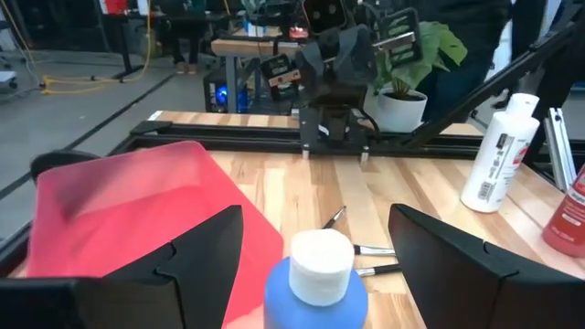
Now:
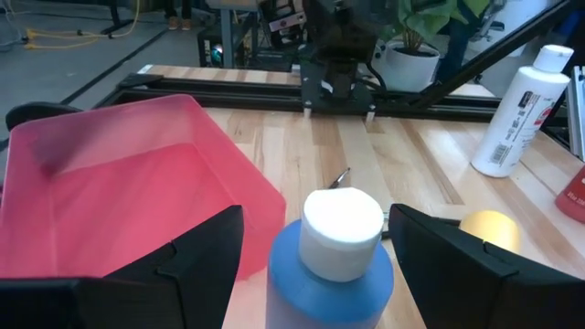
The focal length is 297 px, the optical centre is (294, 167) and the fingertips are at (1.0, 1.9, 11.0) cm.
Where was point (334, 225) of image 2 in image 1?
[315, 259]
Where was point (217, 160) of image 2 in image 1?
[220, 201]
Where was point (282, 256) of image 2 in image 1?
[276, 286]
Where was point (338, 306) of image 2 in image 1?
[320, 326]
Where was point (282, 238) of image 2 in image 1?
[276, 272]
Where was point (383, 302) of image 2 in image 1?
[360, 322]
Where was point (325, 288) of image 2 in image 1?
[310, 311]
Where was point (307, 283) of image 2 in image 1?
[296, 308]
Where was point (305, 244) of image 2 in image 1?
[293, 275]
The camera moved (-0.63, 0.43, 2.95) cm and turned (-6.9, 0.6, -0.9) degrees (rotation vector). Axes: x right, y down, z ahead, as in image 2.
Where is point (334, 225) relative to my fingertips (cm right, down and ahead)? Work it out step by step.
In image 1: (315, 259)
Lens distortion: small
Corrected for the turn = (315, 259) rotated by (6.9, -0.6, 0.9) degrees = (310, 221)
Parallax in x = 310 - 334 = -24 px
Pixels from centre = 310 - 294 = 16 px
Depth = (focal length * move right - pixels from centre * move ahead) / parallax = (297 * (-0.63) - 16 * 2.95) / (-24) = (-187.11 - 47.2) / (-24) = -234.31 / (-24) = 9.8 cm
Right of the camera = (x - centre x) * depth / focal length = (334 - 294) * 9.8 / 297 = 1.3 cm
Down from the camera = (y - centre y) * depth / focal length = (225 - 167) * 9.8 / 297 = 1.9 cm
From the fingertips = (right, down, depth) - fingertips = (1.3, 1.9, 9.8) - (1.0, 1.9, 11.0) = (0.3, 0.0, -1.2) cm
Is that point where the fingertips would close? yes
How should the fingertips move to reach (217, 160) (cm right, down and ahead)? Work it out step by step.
In image 1: (220, 201)
Lens distortion: small
Corrected for the turn = (220, 201) rotated by (6.9, -0.6, 0.9) degrees = (217, 164)
Parallax in y = 164 - 160 = 4 px, too small to triangulate
Depth ≈ 34.7 cm
Right of the camera = (x - centre x) * depth / focal length = (217 - 294) * 34.7 / 297 = -9.0 cm
Down from the camera = (y - centre y) * depth / focal length = (160 - 167) * 34.7 / 297 = -0.8 cm
From the fingertips = (right, down, depth) - fingertips = (-9.0, -0.8, 34.7) - (1.0, 1.9, 11.0) = (-10.0, -2.7, 23.7) cm
Is that point where the fingertips would close? no
